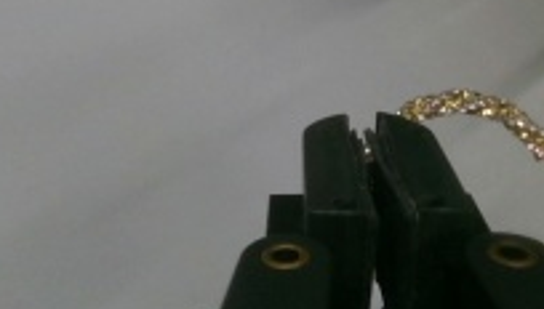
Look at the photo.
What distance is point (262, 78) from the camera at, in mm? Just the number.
224
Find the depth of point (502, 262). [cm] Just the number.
7
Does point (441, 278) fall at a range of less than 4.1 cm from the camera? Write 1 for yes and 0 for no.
0
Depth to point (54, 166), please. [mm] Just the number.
203
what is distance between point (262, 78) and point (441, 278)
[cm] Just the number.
16
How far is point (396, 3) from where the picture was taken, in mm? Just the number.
246
